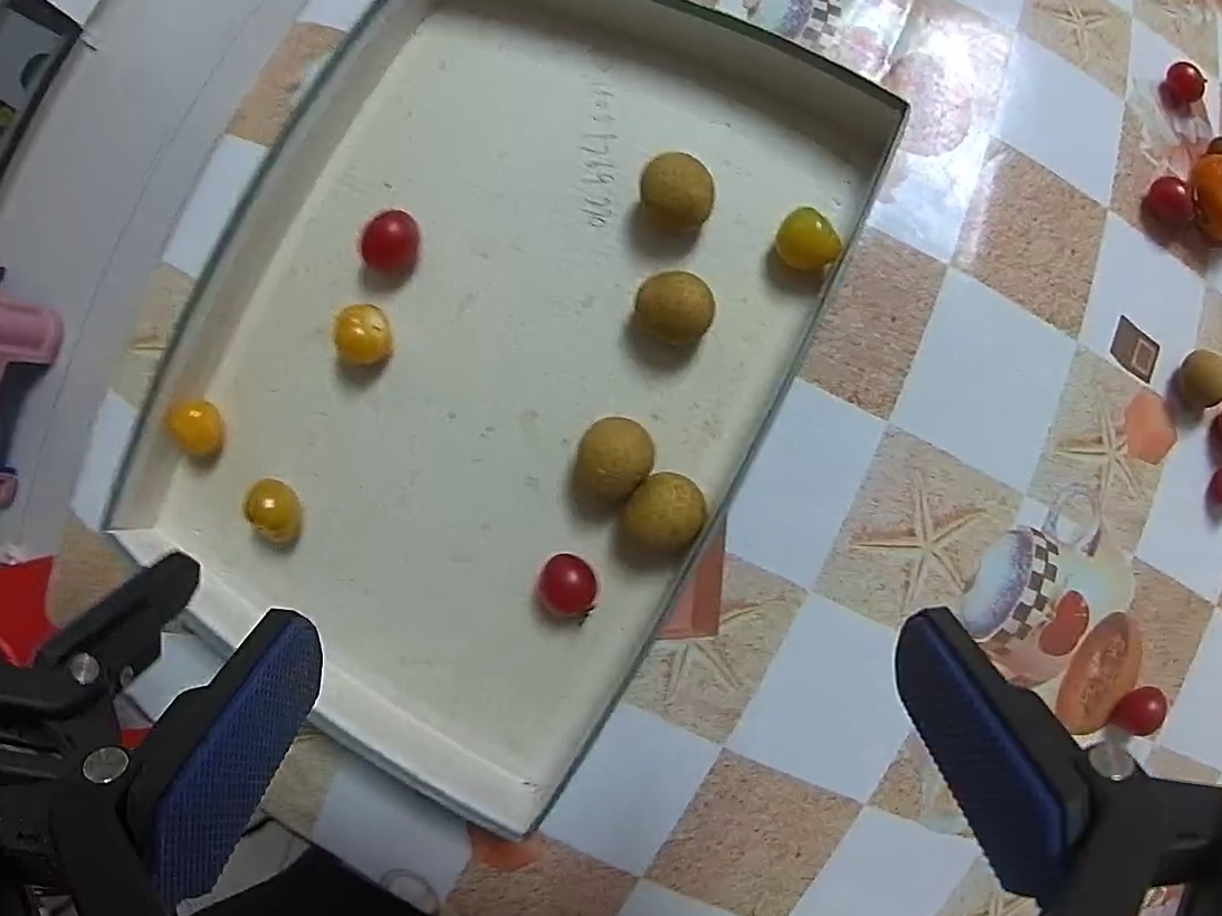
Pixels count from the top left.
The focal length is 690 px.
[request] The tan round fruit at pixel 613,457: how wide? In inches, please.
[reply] 1.0in, roughly.
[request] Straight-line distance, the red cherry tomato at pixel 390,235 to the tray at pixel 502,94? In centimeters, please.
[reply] Close to 7.7cm.
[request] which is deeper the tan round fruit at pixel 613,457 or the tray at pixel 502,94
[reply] The tray, it's more distant.
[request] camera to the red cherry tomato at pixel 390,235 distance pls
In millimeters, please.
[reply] Somewhere near 236mm.
